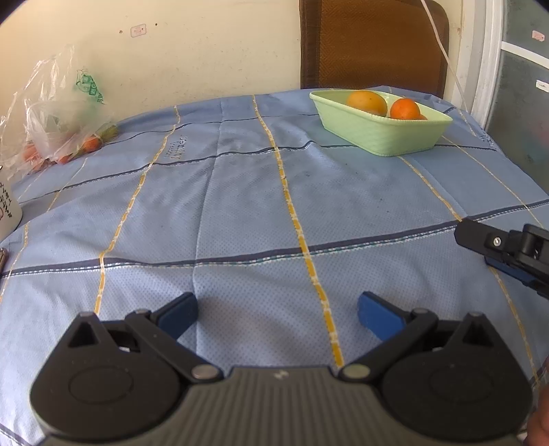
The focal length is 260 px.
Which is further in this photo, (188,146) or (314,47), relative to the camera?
(314,47)

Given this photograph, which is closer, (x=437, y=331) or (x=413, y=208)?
(x=437, y=331)

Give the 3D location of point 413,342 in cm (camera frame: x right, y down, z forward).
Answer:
(4.2, 3.4, 6.9)

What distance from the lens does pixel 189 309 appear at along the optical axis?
12.6 cm

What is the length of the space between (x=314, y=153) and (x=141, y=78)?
413 millimetres

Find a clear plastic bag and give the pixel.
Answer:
(58, 117)

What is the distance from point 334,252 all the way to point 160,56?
19.82 inches

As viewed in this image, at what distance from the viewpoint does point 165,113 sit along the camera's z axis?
0.440m

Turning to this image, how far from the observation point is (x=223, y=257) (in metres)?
0.178

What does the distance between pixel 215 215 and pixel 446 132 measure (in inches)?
17.49

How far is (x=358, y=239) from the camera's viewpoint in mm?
188

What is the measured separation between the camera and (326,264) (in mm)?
173

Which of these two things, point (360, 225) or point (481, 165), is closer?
point (360, 225)

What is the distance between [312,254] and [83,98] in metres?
0.541

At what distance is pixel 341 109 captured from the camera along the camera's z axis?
0.921 feet

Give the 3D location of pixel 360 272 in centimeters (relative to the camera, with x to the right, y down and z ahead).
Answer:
(5.4, 2.5, 16.7)

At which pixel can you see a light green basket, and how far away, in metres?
(384, 136), 0.261 metres

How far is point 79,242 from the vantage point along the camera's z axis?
0.614 feet

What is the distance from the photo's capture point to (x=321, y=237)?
0.191 metres
